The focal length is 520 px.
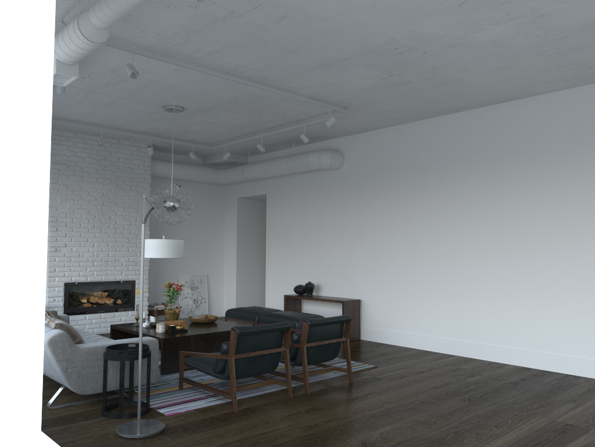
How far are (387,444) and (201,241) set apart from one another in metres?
7.34

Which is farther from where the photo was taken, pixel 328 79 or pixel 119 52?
pixel 328 79

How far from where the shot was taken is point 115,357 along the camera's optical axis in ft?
13.6

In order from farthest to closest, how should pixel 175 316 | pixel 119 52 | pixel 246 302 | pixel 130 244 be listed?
1. pixel 246 302
2. pixel 130 244
3. pixel 175 316
4. pixel 119 52

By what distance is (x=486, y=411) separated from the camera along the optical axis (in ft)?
14.4

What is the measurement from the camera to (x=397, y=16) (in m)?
4.12

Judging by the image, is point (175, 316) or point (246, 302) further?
point (246, 302)

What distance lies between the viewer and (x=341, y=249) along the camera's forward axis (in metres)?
8.34

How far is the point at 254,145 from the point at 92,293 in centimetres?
366

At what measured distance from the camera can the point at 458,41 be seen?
15.1 feet

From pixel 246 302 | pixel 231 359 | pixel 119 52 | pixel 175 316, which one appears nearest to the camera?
pixel 231 359

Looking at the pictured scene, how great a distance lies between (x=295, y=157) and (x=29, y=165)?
664cm

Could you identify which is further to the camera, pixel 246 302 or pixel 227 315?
pixel 246 302

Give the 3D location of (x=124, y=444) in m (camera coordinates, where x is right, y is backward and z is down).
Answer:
(-1.20, -3.56, 1.53)

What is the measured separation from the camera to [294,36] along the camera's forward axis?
4529mm

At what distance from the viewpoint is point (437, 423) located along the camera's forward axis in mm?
4061

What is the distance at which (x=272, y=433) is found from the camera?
381 centimetres

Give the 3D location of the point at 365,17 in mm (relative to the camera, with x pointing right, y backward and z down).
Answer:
(545, -4149, -1654)

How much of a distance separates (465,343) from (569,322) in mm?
1337

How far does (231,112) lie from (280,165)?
6.66ft

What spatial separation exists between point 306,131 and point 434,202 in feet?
7.51

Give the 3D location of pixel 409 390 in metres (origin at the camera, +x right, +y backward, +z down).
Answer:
(1.09, -5.02, 1.63)

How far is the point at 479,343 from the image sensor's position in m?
6.55
